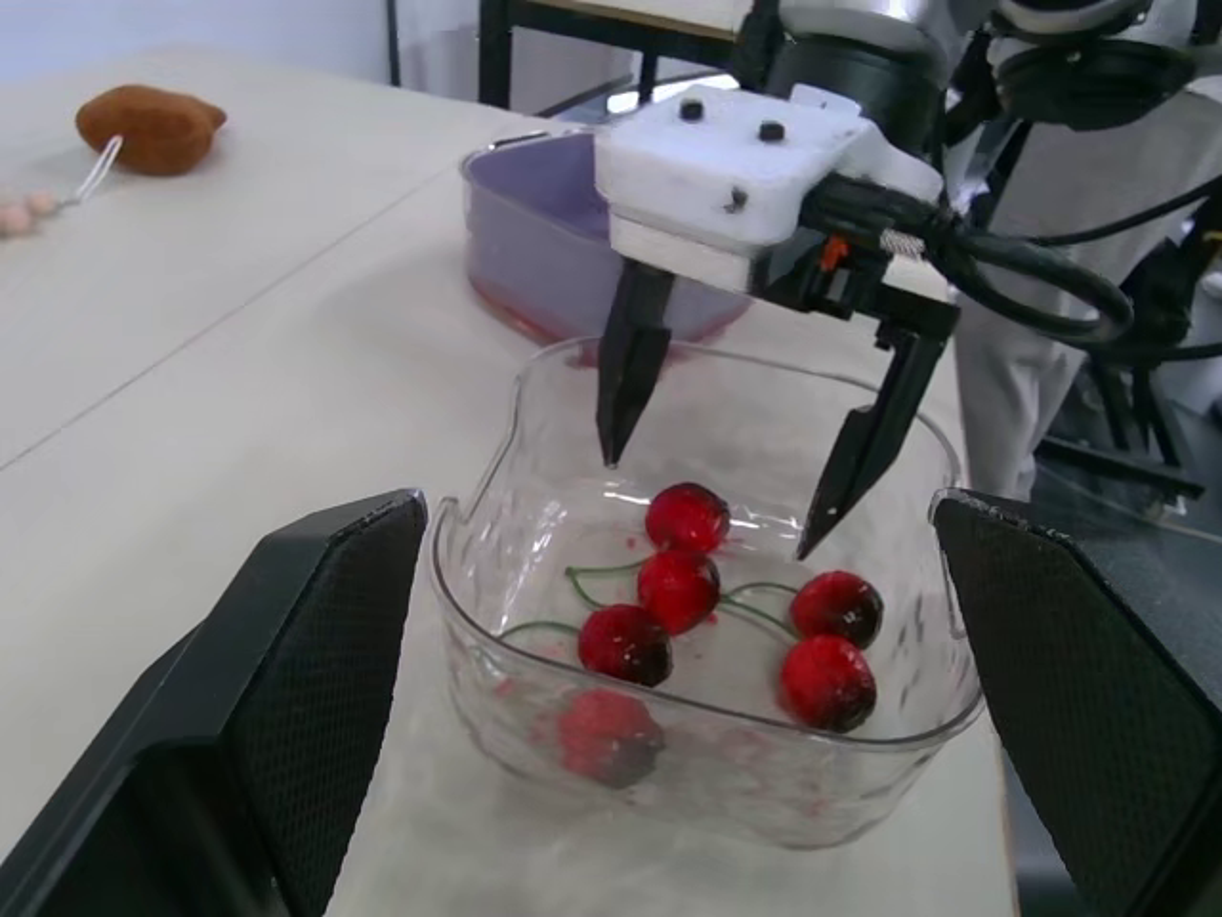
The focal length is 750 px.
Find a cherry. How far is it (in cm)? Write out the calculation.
Pixel: (829, 692)
Edges: (781, 680), (874, 686)
Size in pixels = √((874 - 781)² + (686 - 680)²) = 93 px
Physical size ≈ 2.8 cm
Distance from the camera = focal length · physical size / size in pixels = 750 · 2.8 / 93 = 22.6 cm
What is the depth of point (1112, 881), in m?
0.065
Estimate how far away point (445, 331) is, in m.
0.395
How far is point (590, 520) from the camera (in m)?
0.288
